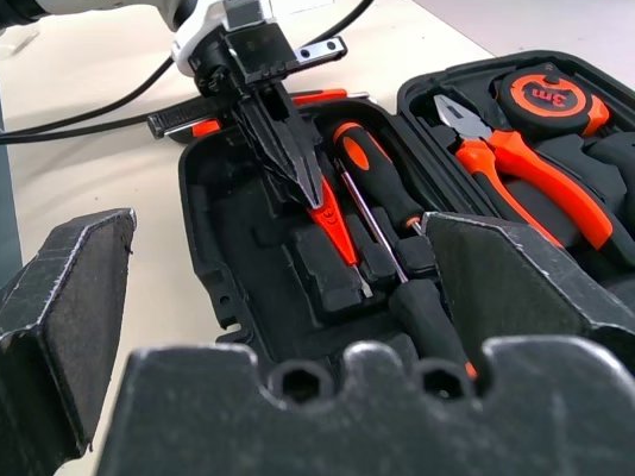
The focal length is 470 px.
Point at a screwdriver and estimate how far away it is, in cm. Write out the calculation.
Pixel: (369, 164)
Edges: (365, 192), (395, 167)
Span in pixels = sqrt((395 - 365)^2 + (192 - 167)^2) = 39 px
Actual span ≈ 2.3 cm
Distance from the camera = focal length * actual span / span in pixels = 470 * 2.3 / 39 = 27.7 cm
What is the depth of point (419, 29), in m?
0.414
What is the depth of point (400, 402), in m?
0.048
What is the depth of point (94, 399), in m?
0.073
